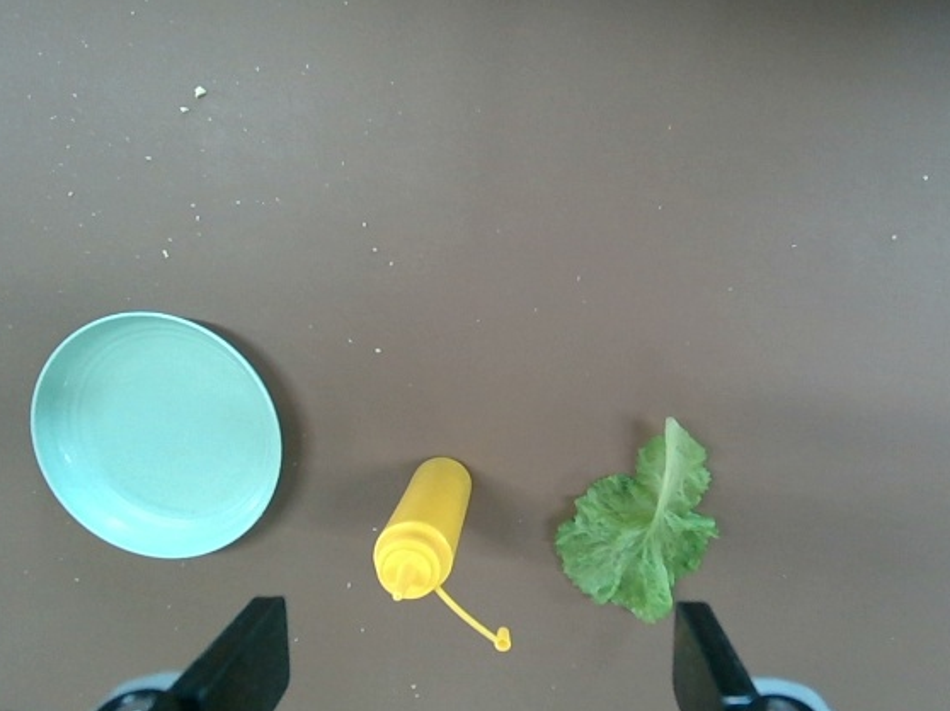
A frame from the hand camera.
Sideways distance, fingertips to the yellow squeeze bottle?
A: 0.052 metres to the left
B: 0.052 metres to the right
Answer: A
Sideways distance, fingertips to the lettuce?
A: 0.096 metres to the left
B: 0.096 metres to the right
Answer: B
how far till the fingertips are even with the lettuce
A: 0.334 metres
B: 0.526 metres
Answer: A
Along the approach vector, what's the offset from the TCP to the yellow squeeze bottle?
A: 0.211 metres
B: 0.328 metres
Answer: A
